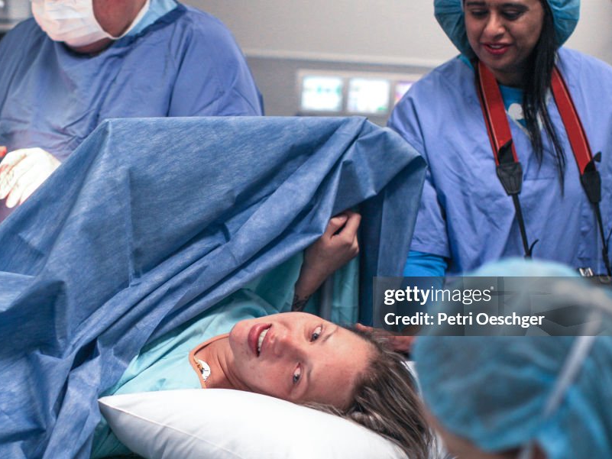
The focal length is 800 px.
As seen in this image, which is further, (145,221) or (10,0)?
(10,0)

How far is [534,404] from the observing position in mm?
602

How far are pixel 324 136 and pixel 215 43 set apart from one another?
59 cm

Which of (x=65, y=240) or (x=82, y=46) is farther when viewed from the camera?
(x=82, y=46)

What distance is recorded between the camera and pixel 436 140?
6.23ft

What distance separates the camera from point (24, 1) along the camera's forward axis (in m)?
2.93

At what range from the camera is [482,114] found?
6.29ft

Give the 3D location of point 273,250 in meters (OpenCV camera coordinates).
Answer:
(-0.07, 0.04, 1.63)

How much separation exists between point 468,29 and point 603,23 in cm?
152

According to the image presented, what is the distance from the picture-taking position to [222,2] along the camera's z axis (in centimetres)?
310

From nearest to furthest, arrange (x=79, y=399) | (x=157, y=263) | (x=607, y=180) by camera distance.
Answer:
(x=79, y=399) < (x=157, y=263) < (x=607, y=180)

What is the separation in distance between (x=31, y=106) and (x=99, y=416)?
103cm

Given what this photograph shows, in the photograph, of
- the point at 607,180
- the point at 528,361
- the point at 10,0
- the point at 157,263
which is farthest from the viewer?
the point at 10,0

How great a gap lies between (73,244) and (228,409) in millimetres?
407

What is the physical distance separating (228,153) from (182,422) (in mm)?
548

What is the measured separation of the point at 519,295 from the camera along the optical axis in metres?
0.64

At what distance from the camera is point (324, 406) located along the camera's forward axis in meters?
1.47

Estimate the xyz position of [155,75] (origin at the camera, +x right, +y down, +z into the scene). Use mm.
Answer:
(-388, -396, 2052)

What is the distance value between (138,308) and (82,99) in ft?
2.55

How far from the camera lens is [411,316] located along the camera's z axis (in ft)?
5.62

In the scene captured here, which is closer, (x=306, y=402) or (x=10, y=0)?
(x=306, y=402)

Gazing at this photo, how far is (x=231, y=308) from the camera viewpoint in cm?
169

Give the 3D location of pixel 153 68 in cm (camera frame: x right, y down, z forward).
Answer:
(-40, -42, 206)
